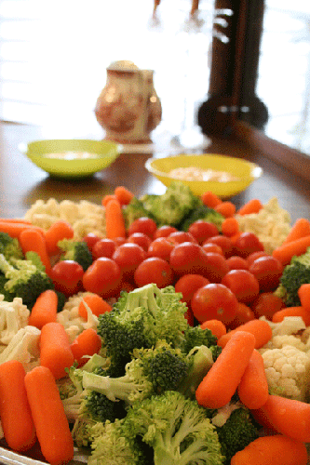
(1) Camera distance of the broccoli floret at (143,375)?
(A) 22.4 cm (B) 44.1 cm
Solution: B
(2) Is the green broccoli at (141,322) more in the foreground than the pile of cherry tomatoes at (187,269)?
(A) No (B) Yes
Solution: B
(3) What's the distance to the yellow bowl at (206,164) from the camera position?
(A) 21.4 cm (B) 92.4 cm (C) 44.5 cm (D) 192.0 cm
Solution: B
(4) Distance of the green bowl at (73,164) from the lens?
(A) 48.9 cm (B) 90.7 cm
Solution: B
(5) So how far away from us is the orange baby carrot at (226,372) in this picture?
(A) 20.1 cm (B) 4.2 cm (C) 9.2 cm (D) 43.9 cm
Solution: D
